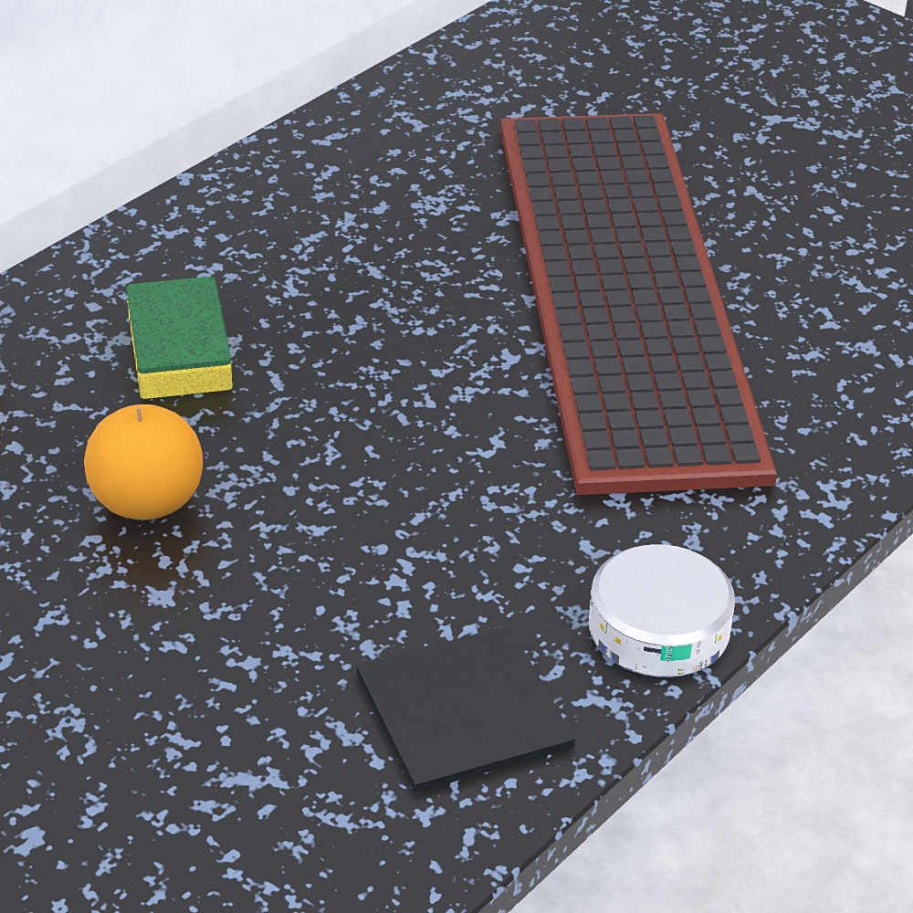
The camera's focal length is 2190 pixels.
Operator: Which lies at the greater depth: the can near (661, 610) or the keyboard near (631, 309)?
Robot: the keyboard
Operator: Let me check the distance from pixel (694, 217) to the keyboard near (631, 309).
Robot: 0.4 ft
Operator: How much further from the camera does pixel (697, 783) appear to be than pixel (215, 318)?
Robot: 2.6 ft
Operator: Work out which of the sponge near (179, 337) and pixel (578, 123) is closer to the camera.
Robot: the sponge near (179, 337)
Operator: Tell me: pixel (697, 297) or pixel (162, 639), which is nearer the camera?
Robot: pixel (162, 639)
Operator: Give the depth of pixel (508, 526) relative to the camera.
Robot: 4.6 ft
